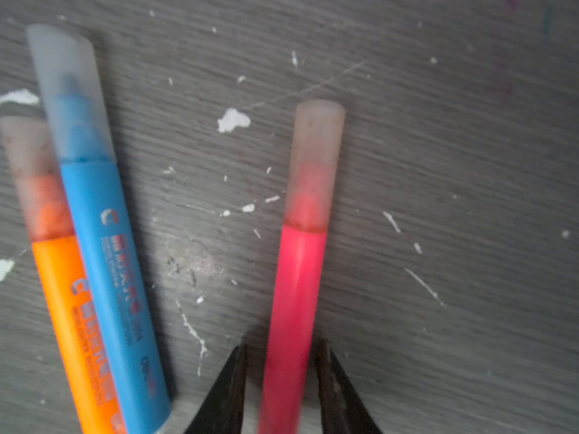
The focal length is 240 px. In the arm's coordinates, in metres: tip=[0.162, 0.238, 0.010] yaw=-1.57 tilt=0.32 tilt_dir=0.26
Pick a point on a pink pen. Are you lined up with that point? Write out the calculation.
Pink pen: pixel (297, 286)
Where the gripper would land: (281, 358)
Error right in the picture ≈ 0.006 m
Error up in the picture ≈ 0.033 m
Picture right, in the arm's axes = (cos(yaw), sin(yaw)) = (cos(-1.57), sin(-1.57)) = (0.001, -1.000)
Picture up, in the arm's axes = (-sin(yaw), cos(yaw)) = (1.000, 0.001)
Move = error right × picture right + error up × picture up = 0.006 × (0.001, -1.000) + 0.033 × (1.000, 0.001) = (0.033, -0.006) m
Goal = tip + move = (0.162, 0.238) + (0.033, -0.006) = (0.195, 0.232) m
Distance to move = √(0.033² + (-0.006)²) = 0.034 m
Lined up (within 0.02 m)? 0.034 ≥ 0.02, so no
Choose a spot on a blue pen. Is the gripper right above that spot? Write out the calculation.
Blue pen: pixel (101, 225)
Where the gripper would land: (281, 358)
Error right in the picture ≈ -0.057 m
Error up in the picture ≈ 0.051 m
Picture right, in the arm's axes = (cos(yaw), sin(yaw)) = (cos(-1.57), sin(-1.57)) = (0.001, -1.000)
Picture up, in the arm's axes = (-sin(yaw), cos(yaw)) = (1.000, 0.001)
Move = error right × picture right + error up × picture up = -0.057 × (0.001, -1.000) + 0.051 × (1.000, 0.001) = (0.051, 0.057) m
Goal = tip + move = (0.162, 0.238) + (0.051, 0.057) = (0.213, 0.295) m
Distance to move = √(0.051² + 0.057²) = 0.076 m
Lined up (within 0.02 m)? 0.076 ≥ 0.02, so no
